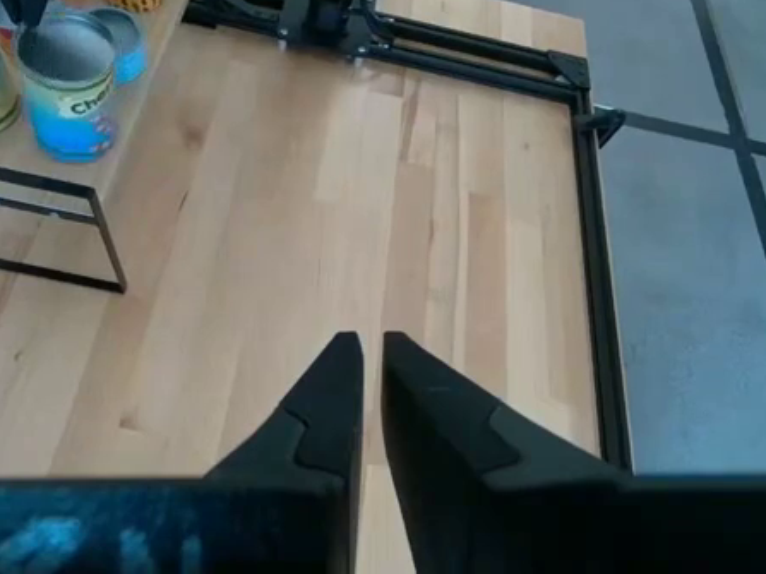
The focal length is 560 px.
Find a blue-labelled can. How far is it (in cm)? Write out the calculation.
Pixel: (131, 43)
Edges: (112, 7), (136, 76)
Size in pixels = √((136 - 112)² + (76 - 7)²) = 73 px
True size ≈ 6.7 cm
Distance from the camera = focal length × true size / size in pixels = 560 × 6.7 / 73 = 51.4 cm
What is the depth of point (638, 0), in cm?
238.4
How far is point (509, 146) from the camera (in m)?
0.74
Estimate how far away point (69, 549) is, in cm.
3.5
